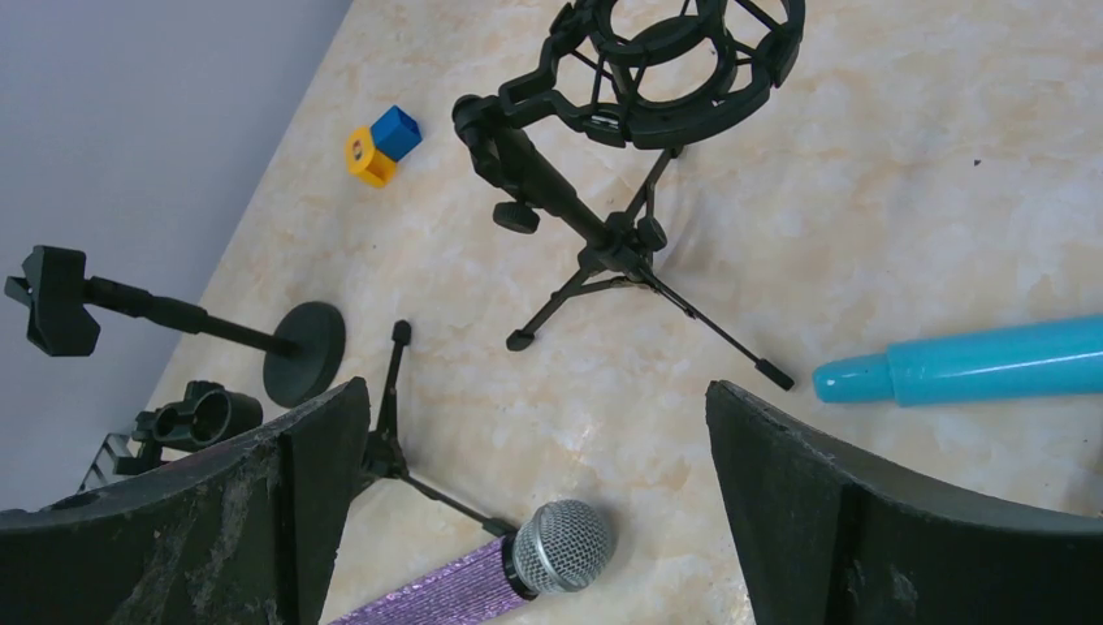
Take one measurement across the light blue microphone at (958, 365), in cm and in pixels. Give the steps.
Real size: about 3.0 cm
Edges: (956, 335), (961, 402)
Apparent size = sqrt((961 - 956)^2 + (402 - 335)^2) = 67 px
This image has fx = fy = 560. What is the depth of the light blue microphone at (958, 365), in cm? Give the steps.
Distance from the camera = focal length * real size / apparent size = 560 * 3.0 / 67 = 25.1 cm
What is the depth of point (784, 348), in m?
0.32
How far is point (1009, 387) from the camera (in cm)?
24.3
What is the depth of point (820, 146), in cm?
35.1
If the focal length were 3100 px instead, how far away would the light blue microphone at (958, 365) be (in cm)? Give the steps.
Distance from the camera = focal length * real size / apparent size = 3100 * 3.0 / 67 = 138.8 cm
